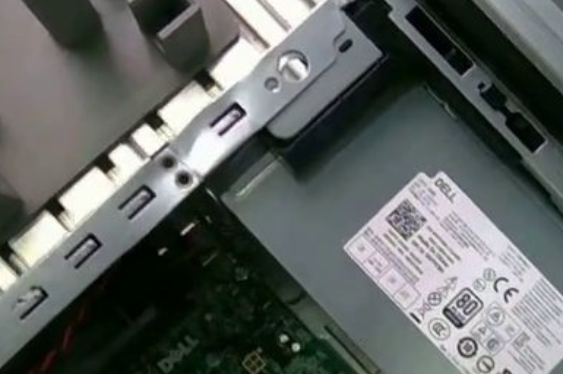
- I'm curious how wide the white label seen at (433, 252) is.
- 4.2 centimetres
- Camera-to-white label seen at (433, 252) range?
- 19.3 centimetres
- Length of the white label seen at (433, 252)?
- 7.8 centimetres
